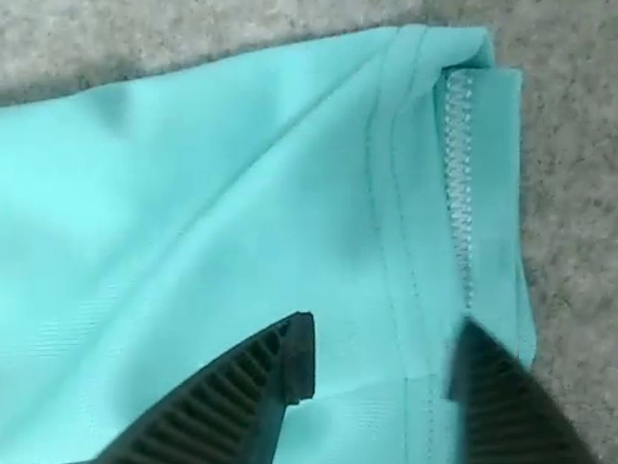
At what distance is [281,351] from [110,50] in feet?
0.275

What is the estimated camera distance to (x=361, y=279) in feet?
0.468

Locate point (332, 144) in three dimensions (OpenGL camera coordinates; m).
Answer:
(0.006, 0.021, -0.133)

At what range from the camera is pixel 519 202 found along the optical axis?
5.58 inches

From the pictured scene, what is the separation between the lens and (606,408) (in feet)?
0.512

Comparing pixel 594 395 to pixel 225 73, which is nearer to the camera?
pixel 225 73

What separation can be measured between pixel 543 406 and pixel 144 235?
97 mm

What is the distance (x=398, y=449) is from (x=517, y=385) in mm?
61

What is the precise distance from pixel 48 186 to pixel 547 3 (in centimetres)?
12.5

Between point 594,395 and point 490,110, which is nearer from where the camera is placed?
point 490,110

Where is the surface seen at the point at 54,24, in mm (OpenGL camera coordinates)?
(-60, 50, -141)

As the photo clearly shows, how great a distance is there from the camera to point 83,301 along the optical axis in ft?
0.479

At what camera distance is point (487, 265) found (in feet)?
0.458

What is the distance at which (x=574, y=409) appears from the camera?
0.513ft

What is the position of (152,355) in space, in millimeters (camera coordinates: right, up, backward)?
(-39, -31, -146)

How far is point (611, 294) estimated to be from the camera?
0.147 metres

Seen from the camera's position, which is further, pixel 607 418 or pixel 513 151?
pixel 607 418

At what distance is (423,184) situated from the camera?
137 millimetres

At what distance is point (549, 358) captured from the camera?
15.4 cm

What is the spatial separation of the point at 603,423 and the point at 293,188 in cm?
11.2

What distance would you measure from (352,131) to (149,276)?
0.061m
